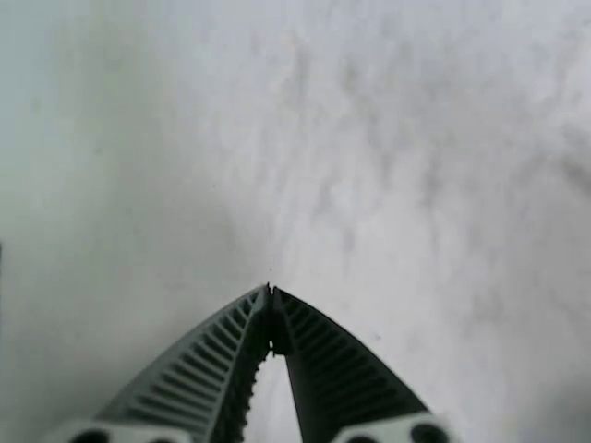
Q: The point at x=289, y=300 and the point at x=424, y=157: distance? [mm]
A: 81 millimetres.
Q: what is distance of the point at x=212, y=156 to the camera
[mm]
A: 175 millimetres.
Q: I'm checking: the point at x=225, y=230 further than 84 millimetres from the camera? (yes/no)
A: Yes.
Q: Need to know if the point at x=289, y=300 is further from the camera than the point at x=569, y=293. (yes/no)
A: No.
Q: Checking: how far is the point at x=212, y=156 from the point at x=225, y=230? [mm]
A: 32 millimetres.
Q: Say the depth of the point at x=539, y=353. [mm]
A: 151 millimetres.
